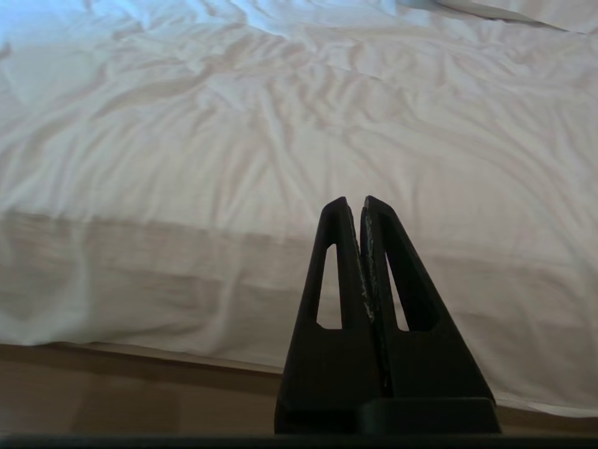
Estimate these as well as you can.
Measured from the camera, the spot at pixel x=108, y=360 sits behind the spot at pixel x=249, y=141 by forty-four centimetres.
